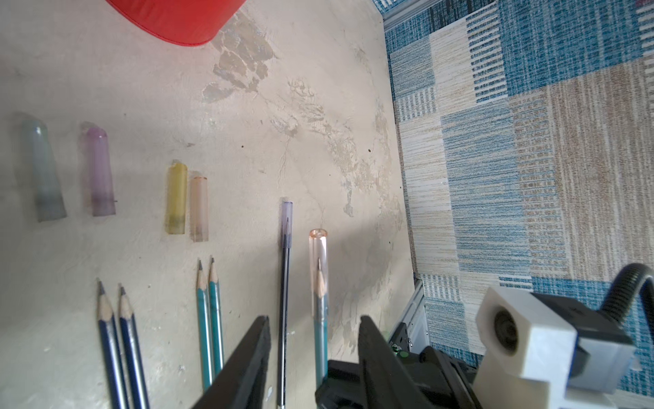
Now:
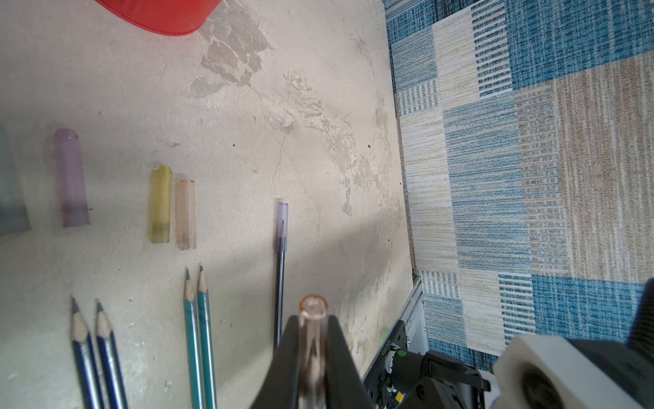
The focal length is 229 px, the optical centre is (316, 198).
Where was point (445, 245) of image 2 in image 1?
[446, 248]
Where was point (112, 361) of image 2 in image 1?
[133, 341]
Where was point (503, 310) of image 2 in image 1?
hidden
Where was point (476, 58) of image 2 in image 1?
[472, 66]
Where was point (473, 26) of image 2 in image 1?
[468, 35]
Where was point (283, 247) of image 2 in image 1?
[288, 244]
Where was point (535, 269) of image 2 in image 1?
[535, 271]
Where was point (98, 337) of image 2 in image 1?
[121, 319]
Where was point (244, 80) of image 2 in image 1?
[251, 86]
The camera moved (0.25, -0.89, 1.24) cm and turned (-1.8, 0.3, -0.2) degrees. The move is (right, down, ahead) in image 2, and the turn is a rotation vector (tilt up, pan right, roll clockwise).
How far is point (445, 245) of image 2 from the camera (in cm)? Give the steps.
Match in image 1: (446, 248)
Lens distortion: small
Without the rotation = (446, 248) rotated by (1.8, -0.3, 0.2) degrees = (443, 241)
Shift in y = 241 - 245 = -4 px, too small to triangulate
Depth ≈ 61.7 cm
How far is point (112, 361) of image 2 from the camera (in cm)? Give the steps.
Match in image 1: (133, 341)
Lens distortion: small, but non-square pixels can throw off triangulation
Depth ≈ 12.8 cm
